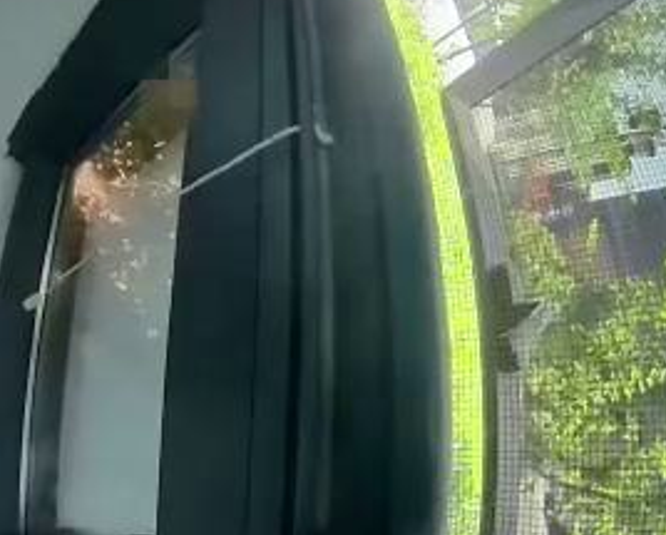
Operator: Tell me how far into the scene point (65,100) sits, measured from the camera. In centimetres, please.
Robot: 50.4
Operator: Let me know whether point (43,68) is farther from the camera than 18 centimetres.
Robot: yes
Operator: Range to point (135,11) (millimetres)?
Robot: 410
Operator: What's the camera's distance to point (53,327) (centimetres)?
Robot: 52.0
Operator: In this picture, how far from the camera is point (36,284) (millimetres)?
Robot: 547
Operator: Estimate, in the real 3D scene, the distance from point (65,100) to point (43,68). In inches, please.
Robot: 2.7
